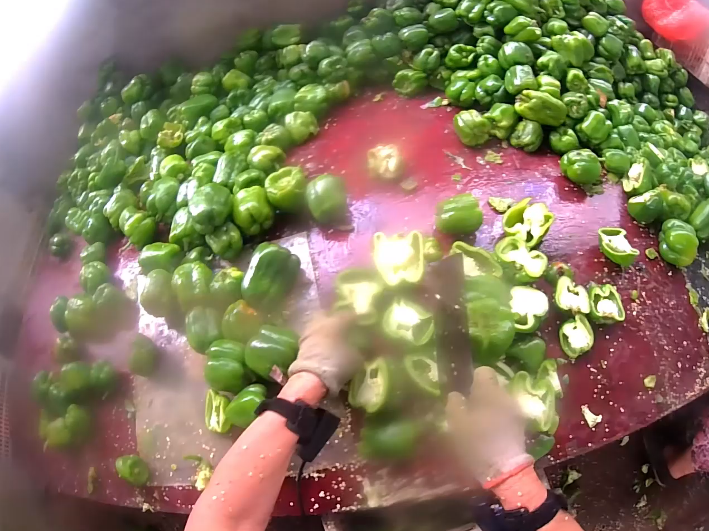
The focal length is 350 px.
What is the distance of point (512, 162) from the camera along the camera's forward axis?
26.28 inches

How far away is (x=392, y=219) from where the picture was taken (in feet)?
2.03

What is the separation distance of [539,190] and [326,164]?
1.469ft

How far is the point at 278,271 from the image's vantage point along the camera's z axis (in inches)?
21.01

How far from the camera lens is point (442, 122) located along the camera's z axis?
75.5 cm

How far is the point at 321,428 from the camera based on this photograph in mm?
381

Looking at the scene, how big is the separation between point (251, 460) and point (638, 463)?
908mm

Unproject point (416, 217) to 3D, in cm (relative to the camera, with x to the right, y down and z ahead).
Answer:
(11.1, -8.8, 61.4)

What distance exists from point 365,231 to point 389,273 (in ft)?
0.45

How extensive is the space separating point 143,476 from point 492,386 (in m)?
0.58

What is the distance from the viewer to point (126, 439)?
1.586 feet

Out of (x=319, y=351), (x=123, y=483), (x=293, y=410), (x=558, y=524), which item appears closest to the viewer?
(x=558, y=524)

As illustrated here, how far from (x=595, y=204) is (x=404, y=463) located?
2.057 feet

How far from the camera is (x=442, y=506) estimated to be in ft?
1.29

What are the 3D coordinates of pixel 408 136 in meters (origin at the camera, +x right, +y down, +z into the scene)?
(0.114, -0.294, 0.730)

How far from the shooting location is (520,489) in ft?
0.77

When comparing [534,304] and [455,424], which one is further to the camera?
[534,304]

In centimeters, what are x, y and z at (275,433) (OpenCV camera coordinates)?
(-8.6, 17.1, 32.1)

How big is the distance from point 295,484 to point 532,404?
0.36m

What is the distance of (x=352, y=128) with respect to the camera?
0.78 meters

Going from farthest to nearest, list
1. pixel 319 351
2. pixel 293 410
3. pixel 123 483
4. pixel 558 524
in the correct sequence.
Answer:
pixel 123 483 > pixel 319 351 > pixel 293 410 > pixel 558 524

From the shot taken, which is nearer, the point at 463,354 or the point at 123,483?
the point at 463,354

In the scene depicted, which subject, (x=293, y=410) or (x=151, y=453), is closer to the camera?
(x=293, y=410)
